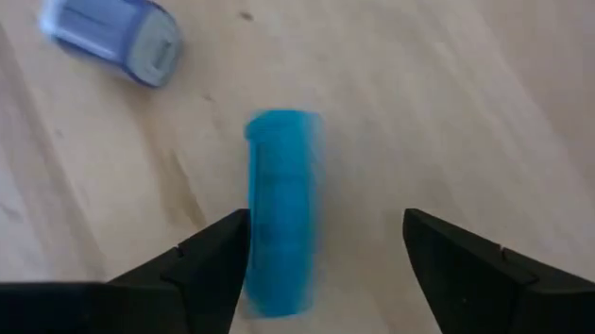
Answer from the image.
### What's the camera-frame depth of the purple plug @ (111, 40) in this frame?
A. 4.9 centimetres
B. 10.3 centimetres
B. 10.3 centimetres

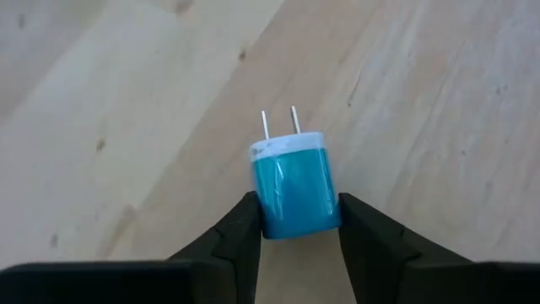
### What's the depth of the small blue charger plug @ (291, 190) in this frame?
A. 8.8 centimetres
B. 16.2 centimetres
A. 8.8 centimetres

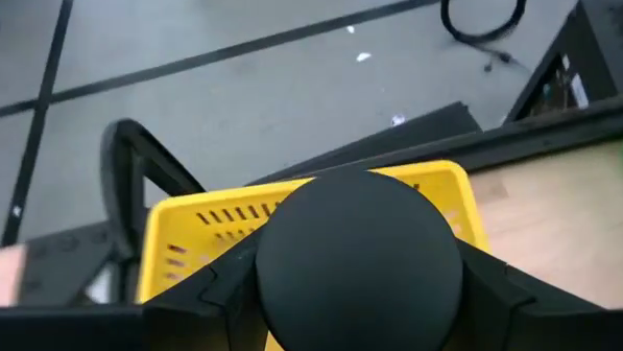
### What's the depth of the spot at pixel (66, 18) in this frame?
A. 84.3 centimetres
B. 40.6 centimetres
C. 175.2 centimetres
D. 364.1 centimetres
C. 175.2 centimetres

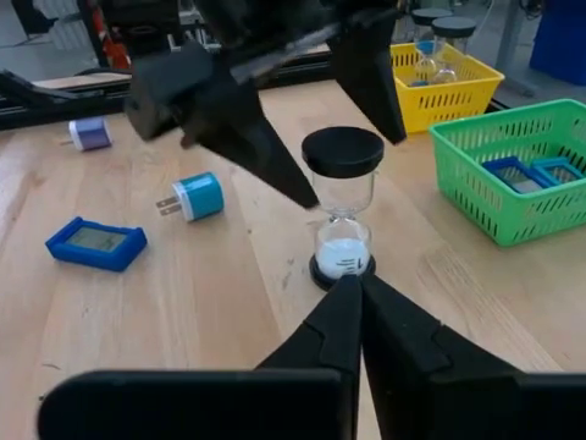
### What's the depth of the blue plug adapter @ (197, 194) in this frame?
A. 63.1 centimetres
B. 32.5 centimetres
B. 32.5 centimetres

